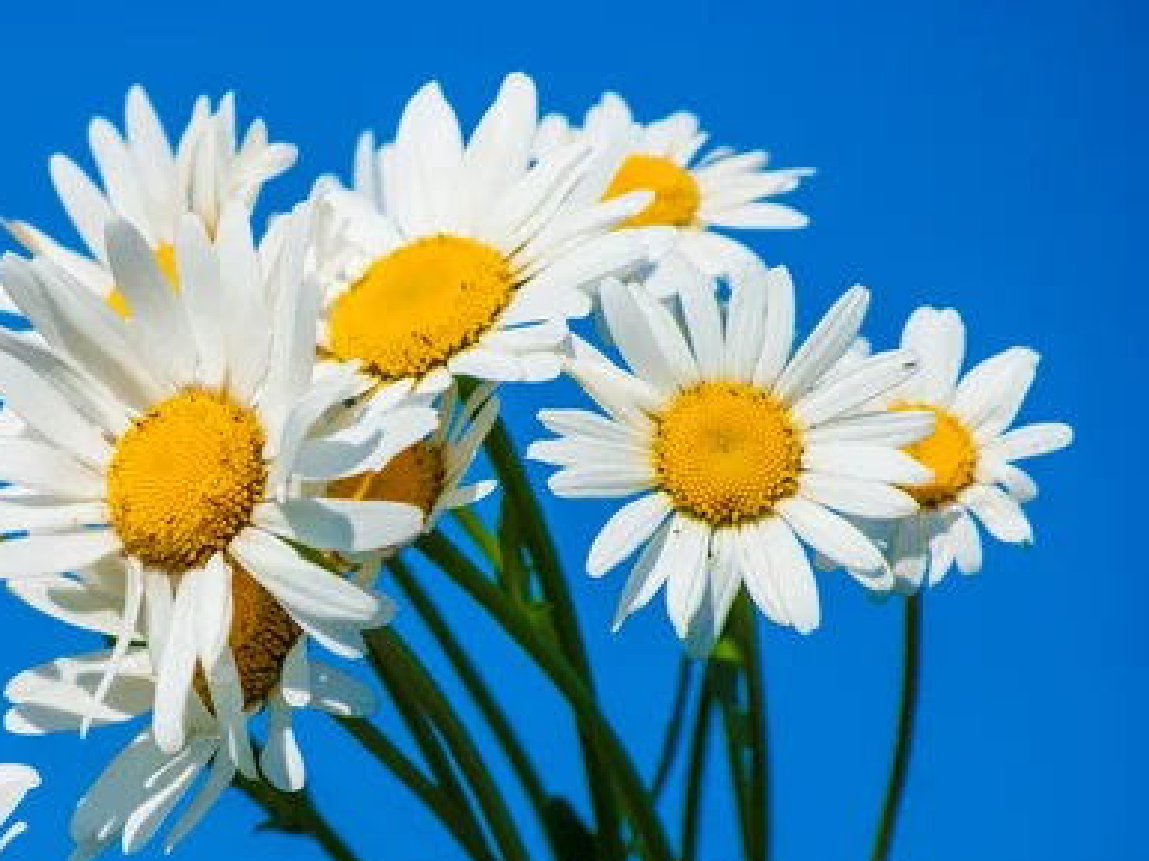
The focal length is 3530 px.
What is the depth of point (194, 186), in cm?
40.0
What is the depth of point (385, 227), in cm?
37.7
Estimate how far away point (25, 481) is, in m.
0.323
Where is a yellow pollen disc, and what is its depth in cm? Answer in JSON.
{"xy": [421, 308], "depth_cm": 34.4}
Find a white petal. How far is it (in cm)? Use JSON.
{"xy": [40, 555], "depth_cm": 31.8}
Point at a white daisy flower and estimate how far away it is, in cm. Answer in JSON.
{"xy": [177, 448], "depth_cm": 32.2}
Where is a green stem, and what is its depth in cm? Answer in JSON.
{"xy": [570, 647], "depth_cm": 37.9}
